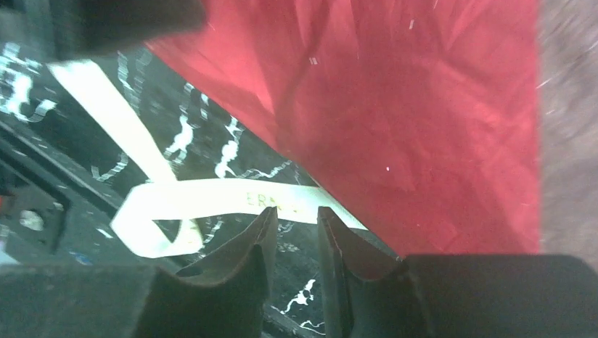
closer to camera (the spot at x=215, y=43 vs the spot at x=302, y=255)	The spot at x=215, y=43.
the beige ribbon at x=210, y=194 distance from lens	210 mm.
Distance (the spot at x=379, y=118, the beige ribbon at x=210, y=194)	118 mm.
range to the spot at x=375, y=22	152 mm.
the spot at x=379, y=118 depth from viewpoint	168 mm.
more distant: the spot at x=432, y=227 or the spot at x=156, y=229	The spot at x=156, y=229.
the spot at x=124, y=133 range from camera	218 mm.
distance from the spot at x=124, y=133 to the spot at x=375, y=22	178 mm.
